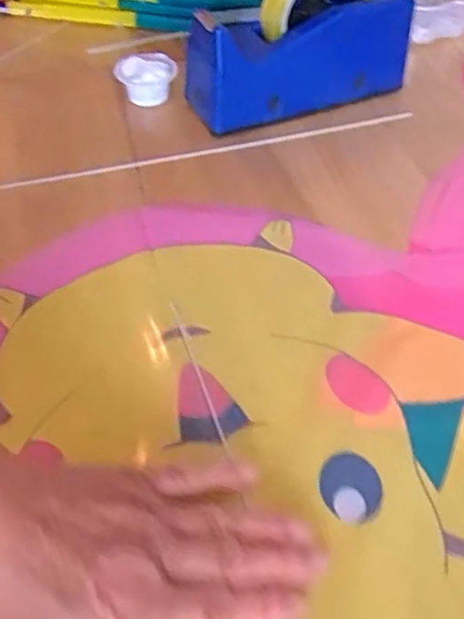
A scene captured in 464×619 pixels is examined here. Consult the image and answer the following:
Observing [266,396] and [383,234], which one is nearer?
[266,396]

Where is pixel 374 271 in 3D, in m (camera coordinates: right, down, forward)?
(0.101, -0.027, 0.469)

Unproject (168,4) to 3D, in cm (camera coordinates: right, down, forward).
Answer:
(-7.0, -32.4, 68.1)

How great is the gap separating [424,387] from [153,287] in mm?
187

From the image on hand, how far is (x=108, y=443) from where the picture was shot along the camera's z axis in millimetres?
388

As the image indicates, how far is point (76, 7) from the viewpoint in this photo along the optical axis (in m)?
0.715

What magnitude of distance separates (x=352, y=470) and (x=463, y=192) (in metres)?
0.258

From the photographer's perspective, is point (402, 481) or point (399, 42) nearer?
point (402, 481)

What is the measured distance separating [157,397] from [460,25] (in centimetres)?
53.6

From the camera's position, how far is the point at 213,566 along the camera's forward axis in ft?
1.080

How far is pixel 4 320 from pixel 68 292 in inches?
1.62

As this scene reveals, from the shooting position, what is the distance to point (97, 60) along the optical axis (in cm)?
68.5

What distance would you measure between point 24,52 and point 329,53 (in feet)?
1.126

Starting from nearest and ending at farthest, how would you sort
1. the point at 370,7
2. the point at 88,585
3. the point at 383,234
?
the point at 88,585 → the point at 383,234 → the point at 370,7

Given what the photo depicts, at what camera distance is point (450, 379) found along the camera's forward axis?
0.411 metres

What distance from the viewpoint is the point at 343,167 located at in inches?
21.55

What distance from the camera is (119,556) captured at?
1.038 feet

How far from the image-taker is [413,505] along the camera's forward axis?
1.190 ft

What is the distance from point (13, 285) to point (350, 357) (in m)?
0.225

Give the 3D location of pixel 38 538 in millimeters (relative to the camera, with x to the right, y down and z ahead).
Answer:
(-79, 92, 311)

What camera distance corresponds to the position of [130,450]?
1.261ft

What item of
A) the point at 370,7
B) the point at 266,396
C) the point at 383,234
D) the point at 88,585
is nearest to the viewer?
the point at 88,585

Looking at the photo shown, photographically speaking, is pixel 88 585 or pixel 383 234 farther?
pixel 383 234
